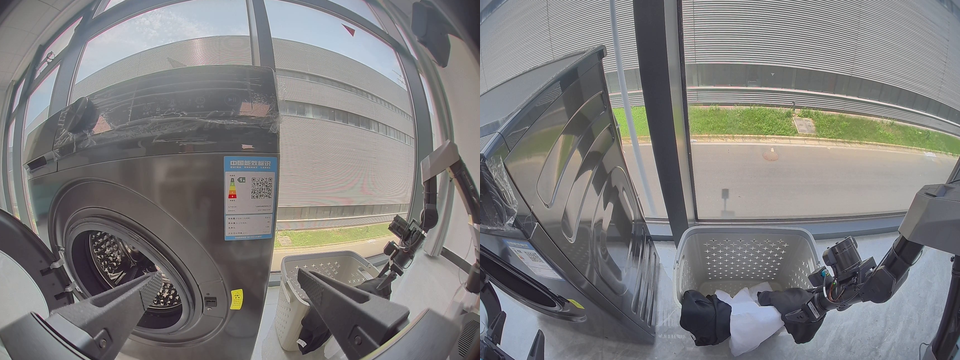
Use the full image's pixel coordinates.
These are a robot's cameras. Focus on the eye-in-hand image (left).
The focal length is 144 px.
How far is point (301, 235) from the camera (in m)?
0.974
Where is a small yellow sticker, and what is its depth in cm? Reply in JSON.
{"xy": [236, 298], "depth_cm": 21.7}
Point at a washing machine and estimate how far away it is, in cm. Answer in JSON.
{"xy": [183, 181], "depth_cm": 17.3}
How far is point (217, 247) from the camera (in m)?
0.194
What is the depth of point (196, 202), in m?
0.179
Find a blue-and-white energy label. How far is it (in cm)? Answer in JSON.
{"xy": [249, 196], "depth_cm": 17.8}
